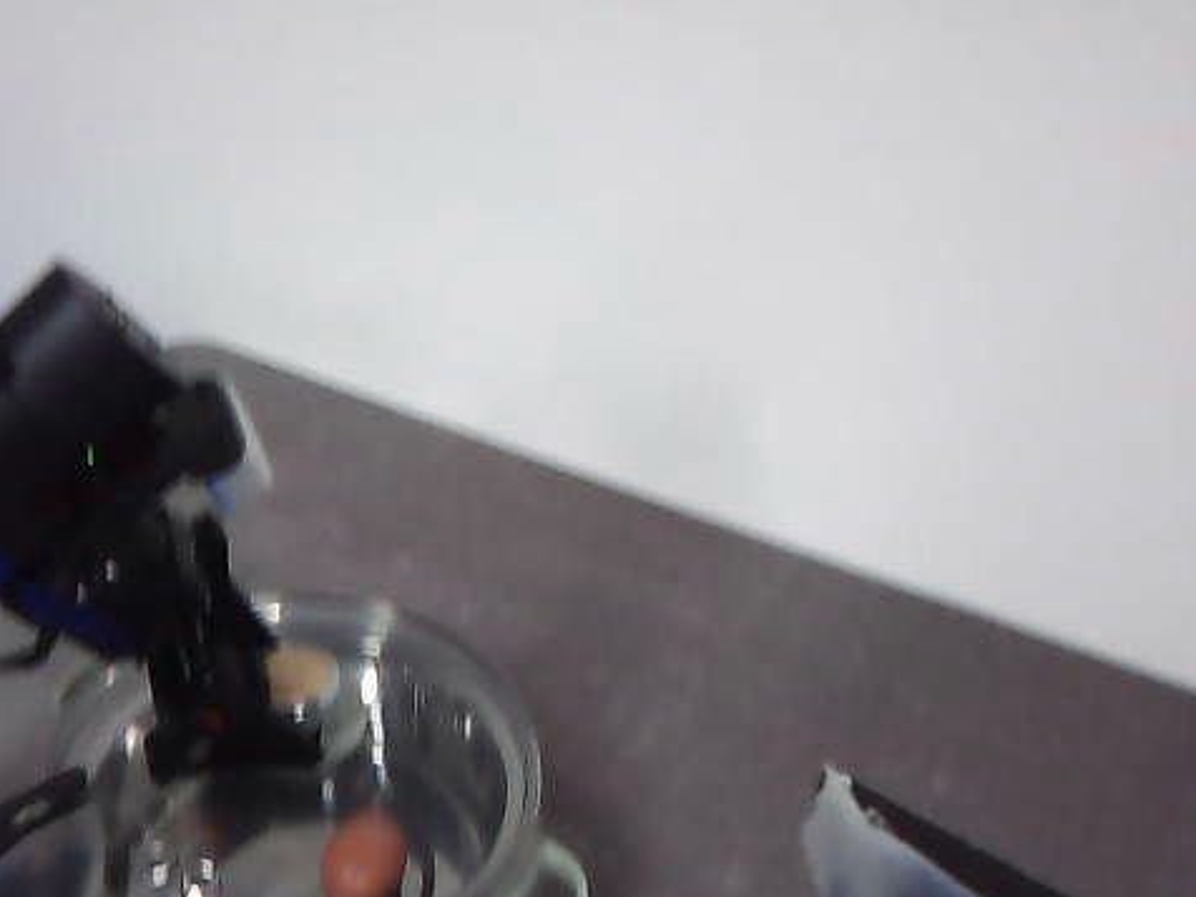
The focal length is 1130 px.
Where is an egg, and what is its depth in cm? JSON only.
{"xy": [368, 853], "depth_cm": 58.0}
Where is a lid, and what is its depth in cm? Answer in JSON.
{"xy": [212, 858], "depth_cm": 63.6}
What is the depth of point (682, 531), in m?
0.949
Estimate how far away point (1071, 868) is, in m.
0.686
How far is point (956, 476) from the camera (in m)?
0.827
